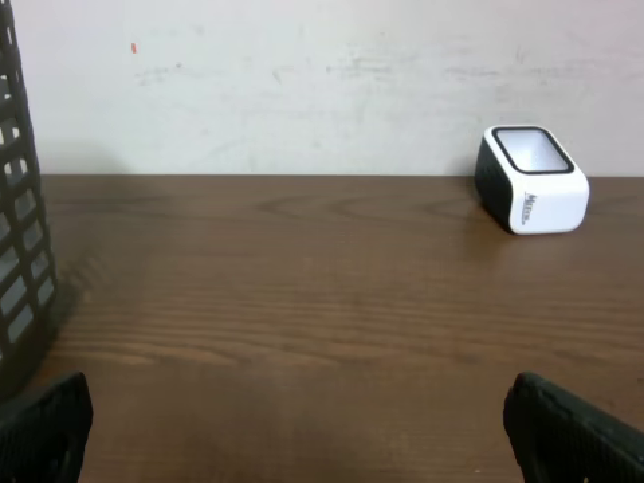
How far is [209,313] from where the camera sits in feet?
1.182

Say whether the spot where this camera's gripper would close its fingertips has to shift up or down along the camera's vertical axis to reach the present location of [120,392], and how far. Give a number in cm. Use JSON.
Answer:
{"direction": "down", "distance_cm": 6.9}

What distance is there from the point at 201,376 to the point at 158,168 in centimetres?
36.1

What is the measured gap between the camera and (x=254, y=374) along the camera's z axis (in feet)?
1.009

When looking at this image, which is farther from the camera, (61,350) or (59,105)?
(59,105)

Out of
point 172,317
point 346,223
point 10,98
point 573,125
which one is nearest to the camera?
point 10,98

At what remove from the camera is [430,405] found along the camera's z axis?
29.4cm

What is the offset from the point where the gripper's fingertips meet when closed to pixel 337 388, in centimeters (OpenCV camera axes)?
(1.6, 6.8, 20.8)

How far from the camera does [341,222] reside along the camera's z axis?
19.72 inches

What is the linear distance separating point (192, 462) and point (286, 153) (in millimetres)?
414

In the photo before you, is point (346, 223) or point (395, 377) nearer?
point (395, 377)

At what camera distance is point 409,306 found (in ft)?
1.243

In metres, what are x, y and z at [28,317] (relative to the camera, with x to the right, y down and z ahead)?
(-0.210, 0.054, 0.298)

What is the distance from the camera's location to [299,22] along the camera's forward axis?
50.1 cm

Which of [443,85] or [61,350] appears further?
[443,85]

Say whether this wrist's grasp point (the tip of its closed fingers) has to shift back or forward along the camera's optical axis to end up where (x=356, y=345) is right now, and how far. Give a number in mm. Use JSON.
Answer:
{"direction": "forward", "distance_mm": 242}

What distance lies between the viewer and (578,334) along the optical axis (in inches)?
14.14

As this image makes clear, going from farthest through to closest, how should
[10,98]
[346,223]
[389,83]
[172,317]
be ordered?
[389,83], [346,223], [172,317], [10,98]

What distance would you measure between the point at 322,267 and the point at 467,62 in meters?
0.324

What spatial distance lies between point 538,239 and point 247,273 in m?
0.315

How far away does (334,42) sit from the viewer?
0.515m

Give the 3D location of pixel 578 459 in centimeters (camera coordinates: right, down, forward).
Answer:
(4.3, 3.6, 7.4)

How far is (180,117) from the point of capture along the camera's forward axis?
1.783ft

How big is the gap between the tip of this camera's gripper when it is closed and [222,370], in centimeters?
23.2

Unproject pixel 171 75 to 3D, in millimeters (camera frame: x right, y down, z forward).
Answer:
(-183, -201, 517)

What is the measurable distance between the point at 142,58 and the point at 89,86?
0.254 ft

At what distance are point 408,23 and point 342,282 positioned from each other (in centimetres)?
32.2
